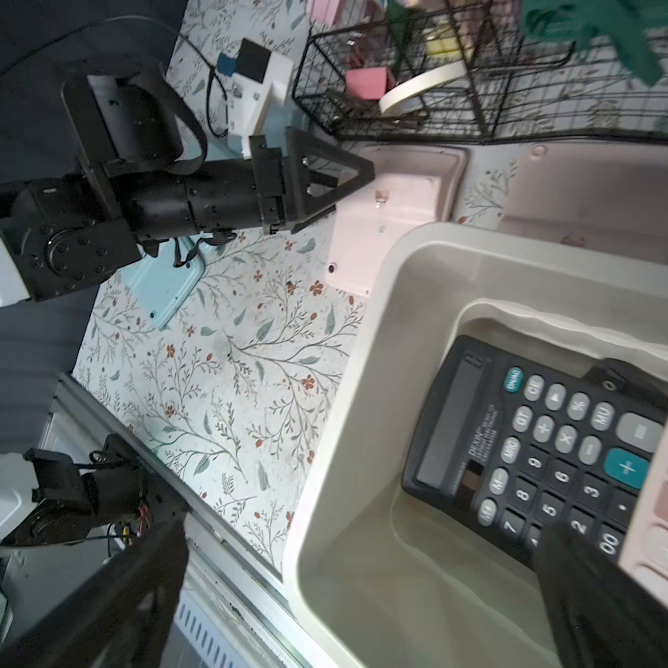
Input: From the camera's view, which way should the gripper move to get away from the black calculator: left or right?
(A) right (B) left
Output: B
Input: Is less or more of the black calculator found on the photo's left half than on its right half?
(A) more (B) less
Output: B
